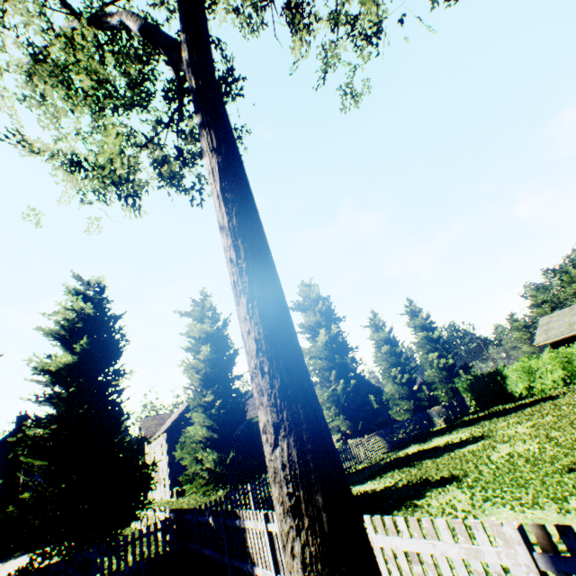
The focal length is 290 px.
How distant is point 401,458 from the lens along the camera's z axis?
15.1m

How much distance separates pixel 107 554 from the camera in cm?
953

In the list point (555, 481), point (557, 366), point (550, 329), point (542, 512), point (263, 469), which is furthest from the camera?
point (550, 329)

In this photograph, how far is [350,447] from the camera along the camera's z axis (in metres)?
16.3

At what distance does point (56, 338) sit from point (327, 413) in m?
16.3

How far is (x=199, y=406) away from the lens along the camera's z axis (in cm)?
1513

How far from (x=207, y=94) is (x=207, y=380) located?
1461 cm

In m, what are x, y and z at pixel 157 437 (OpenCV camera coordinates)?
(-16.51, 18.89, 36.31)

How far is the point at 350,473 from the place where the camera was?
1530 centimetres

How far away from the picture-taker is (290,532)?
219 centimetres

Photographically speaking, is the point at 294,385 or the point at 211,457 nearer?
the point at 294,385

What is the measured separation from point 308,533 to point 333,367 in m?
19.9

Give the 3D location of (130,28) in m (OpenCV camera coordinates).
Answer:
(-3.61, -5.97, 6.62)

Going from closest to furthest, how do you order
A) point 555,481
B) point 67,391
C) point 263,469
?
point 555,481
point 67,391
point 263,469

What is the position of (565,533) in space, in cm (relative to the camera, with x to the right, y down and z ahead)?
(221, 196, 230)

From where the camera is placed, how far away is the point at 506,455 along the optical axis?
1002 cm

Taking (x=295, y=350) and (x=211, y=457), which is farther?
(x=211, y=457)

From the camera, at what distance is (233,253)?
3223 millimetres

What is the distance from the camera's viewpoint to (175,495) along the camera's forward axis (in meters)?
29.6

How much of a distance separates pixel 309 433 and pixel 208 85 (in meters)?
4.89

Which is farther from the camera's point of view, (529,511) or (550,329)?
(550,329)

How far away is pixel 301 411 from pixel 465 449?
14.2 m

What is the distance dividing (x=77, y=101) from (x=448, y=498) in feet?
62.7
